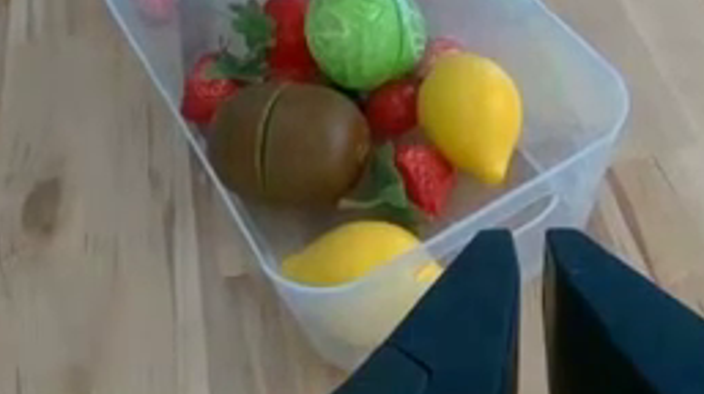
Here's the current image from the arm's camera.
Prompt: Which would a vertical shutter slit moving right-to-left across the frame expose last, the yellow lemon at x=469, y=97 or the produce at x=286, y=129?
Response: the produce

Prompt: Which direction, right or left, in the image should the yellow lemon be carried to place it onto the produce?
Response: left

